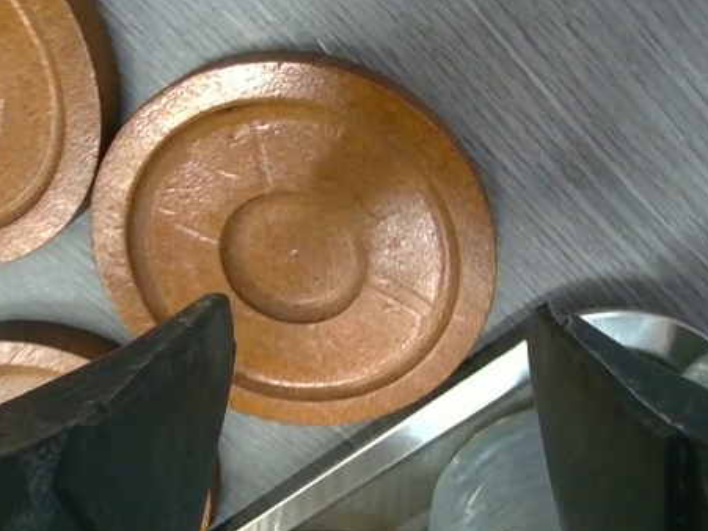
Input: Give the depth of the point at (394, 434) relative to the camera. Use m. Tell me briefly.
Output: Depth: 0.208 m.
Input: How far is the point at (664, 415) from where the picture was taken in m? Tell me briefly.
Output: Around 0.082 m.
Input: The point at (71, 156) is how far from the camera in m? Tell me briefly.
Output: Maybe 0.176 m.
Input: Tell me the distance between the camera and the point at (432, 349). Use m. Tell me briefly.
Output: Close to 0.191 m.
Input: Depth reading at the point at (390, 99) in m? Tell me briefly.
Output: Estimated at 0.158 m.
